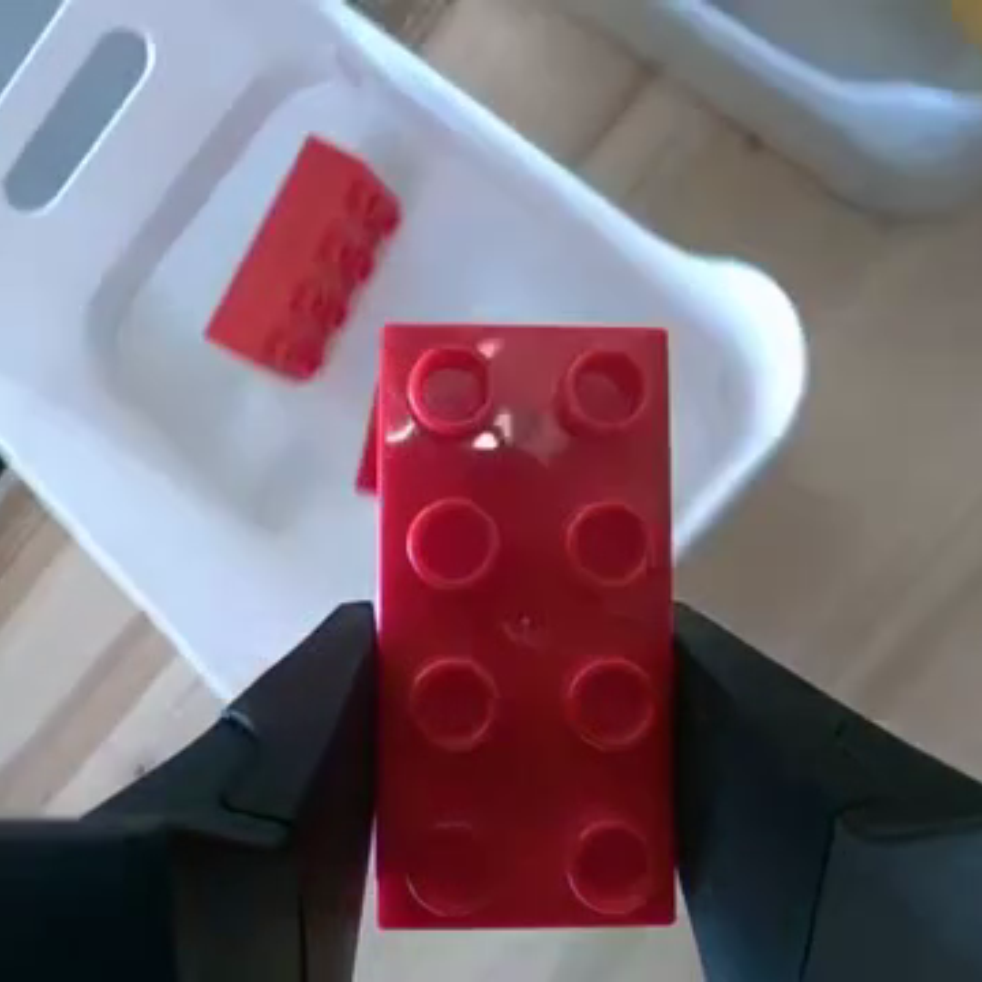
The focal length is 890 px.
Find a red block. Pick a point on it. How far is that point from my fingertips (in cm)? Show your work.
Where the fingertips would meet: at (517, 654), depth ≈ 11.0 cm
Red block: at (522, 836), depth ≈ 8.7 cm
Forward = object depth - fingertip depth = 8.7 - 11.0 = -2.3 cm
Right of the fingertips ≈ -0.2 cm
Down from the fingertips ≈ 1.4 cm
Distance = √(forward² + right² + down²) = √((-2.3)² + (-0.2)² + 1.4²) = 2.7 cm
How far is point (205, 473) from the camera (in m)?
0.28
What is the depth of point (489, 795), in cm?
8.7
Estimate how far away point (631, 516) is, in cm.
8.9
